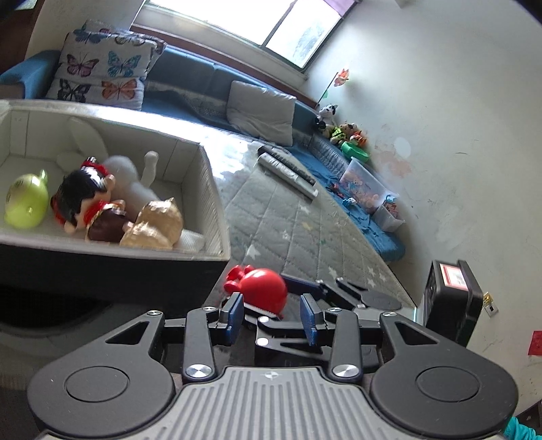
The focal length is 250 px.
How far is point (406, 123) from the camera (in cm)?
173.2
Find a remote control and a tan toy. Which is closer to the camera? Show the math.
Remote control: pixel (266, 161), depth ≈ 53.3 cm
Tan toy: pixel (347, 130), depth ≈ 208.9 cm
Depths: 53.3 < 208.9
Closer to the camera: remote control
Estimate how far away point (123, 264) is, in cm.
13.7
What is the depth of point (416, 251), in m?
1.719
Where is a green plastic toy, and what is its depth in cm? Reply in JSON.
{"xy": [349, 149], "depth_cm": 191.6}
